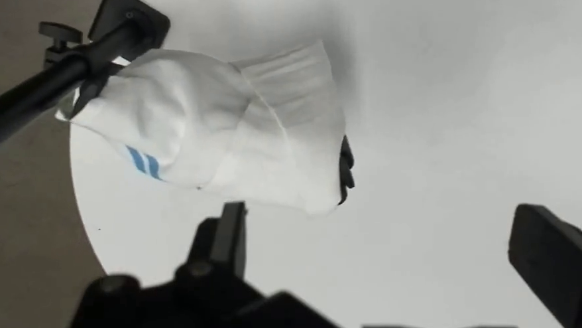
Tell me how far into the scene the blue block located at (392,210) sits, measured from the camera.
not in the image

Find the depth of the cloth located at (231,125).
approx. 16.4 in

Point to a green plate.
green plate not visible

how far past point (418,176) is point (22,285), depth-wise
approx. 45.7 in

